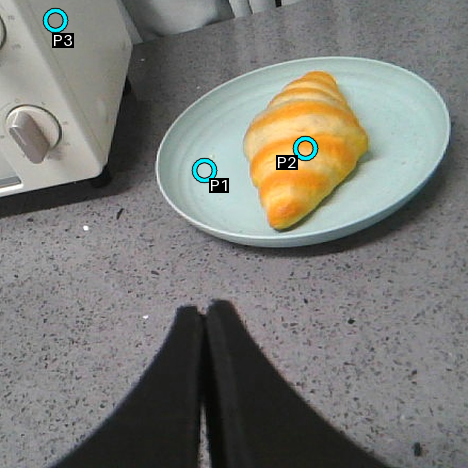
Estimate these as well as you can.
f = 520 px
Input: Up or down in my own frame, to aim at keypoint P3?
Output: up
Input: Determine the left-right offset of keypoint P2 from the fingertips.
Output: 6.4 centimetres to the right
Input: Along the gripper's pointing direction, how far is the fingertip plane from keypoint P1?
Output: around 28.7 centimetres
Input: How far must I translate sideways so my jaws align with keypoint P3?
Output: 10.1 centimetres to the left
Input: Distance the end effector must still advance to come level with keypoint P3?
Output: around 28.4 centimetres
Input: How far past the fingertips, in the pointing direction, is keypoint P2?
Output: around 22.2 centimetres
